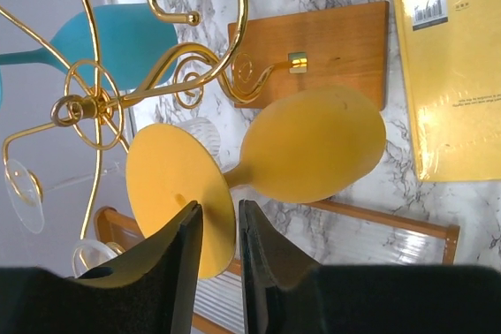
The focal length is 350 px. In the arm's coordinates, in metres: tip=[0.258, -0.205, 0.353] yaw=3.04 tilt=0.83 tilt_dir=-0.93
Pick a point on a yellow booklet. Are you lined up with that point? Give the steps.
Yellow booklet: pixel (457, 17)
Going straight down, the gripper lands at: (220, 208)
Offset right in the image: about 0.048 m
Offset up in the image: about 0.101 m
Image right, in the arm's axes = (cos(yaw), sin(yaw)) = (cos(3.04), sin(3.04)) = (-0.995, 0.101)
Image up, in the arm's axes = (-sin(yaw), cos(yaw)) = (-0.101, -0.995)
Move = offset right * image right + offset up * image up = 0.048 * (-0.995, 0.101) + 0.101 * (-0.101, -0.995) = (-0.058, -0.096) m
New position = tip + move = (0.258, -0.205) + (-0.058, -0.096) = (0.200, -0.301) m
Length of the move = sqrt((-0.058)^2 + (-0.096)^2) = 0.112 m
Lined up (within 0.02 m)? 0.112 >= 0.02, so no
